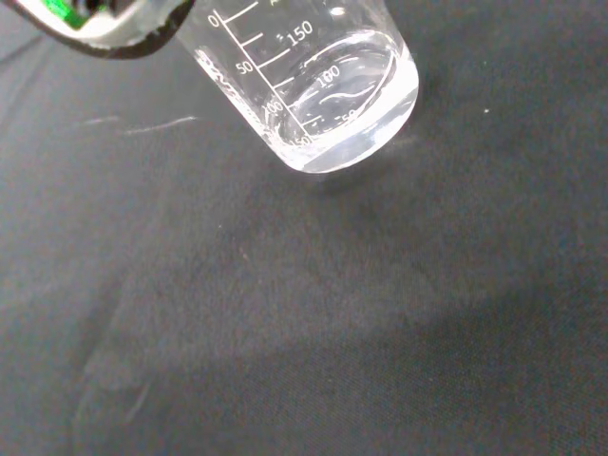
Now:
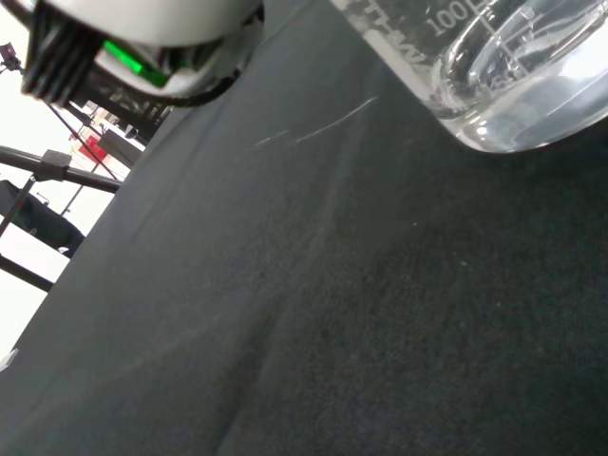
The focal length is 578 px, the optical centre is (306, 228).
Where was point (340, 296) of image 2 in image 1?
[170, 269]
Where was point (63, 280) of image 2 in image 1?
out of view
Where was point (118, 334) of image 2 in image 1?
out of view
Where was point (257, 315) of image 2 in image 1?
[106, 277]
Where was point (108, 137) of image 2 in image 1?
out of view
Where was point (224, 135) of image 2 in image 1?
[49, 100]
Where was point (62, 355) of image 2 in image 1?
out of view
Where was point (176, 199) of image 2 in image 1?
[0, 158]
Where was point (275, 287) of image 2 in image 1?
[118, 257]
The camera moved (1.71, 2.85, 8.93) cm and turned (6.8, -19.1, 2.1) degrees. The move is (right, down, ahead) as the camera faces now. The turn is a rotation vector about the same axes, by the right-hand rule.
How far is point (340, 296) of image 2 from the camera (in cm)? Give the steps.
In image 1: (170, 269)
Lens distortion: small
Corrected for the turn = (170, 269) rotated by (-6.8, 19.1, -2.1) degrees = (368, 339)
Disparity in y = 339 − 296 = 43 px
Pixels from centre = 339 − 228 = 111 px
Depth = (focal length × move down − pixels from centre × move ahead) / disparity = (578 × 2.85 − 111 × 8.93) / 43 = (1647.3 − 991.23) / 43 = 656.07 / 43 = 15.3 cm
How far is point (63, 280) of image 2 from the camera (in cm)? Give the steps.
In image 1: out of view, so can't triangulate
Estimated depth ≈ 56.5 cm
